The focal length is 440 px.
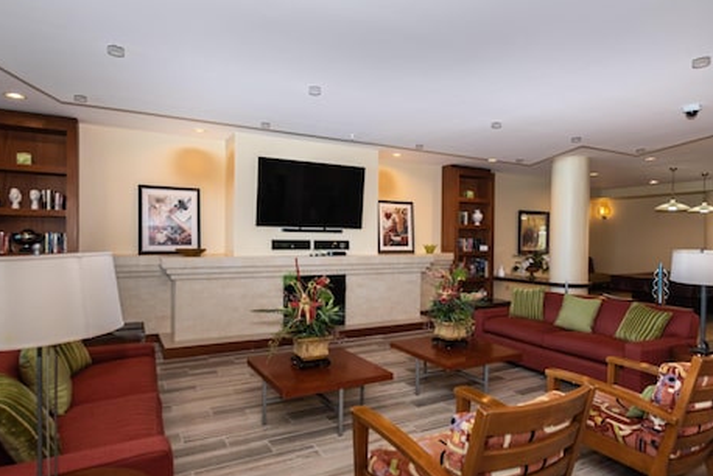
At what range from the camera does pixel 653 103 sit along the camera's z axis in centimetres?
443

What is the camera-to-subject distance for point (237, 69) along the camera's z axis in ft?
12.3

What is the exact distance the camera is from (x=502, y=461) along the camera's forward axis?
1596 mm

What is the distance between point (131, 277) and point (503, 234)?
704 centimetres

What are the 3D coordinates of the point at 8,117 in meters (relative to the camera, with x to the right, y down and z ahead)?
(-3.88, -1.35, 5.05)

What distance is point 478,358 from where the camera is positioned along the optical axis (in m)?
3.96

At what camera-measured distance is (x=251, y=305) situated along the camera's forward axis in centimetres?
614

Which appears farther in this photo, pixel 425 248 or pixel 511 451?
pixel 425 248

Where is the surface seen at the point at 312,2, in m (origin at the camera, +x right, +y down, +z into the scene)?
(-0.26, -1.41, 2.67)

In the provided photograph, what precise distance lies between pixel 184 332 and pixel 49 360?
3008mm

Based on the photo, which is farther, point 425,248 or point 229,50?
point 425,248

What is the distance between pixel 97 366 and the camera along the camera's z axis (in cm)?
344

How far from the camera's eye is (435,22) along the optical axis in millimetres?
2884

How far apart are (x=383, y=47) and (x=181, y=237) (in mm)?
4238

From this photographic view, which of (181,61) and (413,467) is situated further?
(181,61)

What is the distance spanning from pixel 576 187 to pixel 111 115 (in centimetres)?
679

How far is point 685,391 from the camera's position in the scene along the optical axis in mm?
2261

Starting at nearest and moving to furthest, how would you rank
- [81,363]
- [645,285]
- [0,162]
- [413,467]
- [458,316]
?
[413,467]
[81,363]
[458,316]
[0,162]
[645,285]

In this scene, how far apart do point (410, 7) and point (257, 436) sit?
312 cm

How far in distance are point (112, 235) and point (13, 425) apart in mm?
4572

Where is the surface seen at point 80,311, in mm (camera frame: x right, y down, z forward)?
(-890, 239, 1453)

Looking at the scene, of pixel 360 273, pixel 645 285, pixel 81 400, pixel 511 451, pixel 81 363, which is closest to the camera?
pixel 511 451

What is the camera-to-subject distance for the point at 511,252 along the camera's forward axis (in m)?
9.50
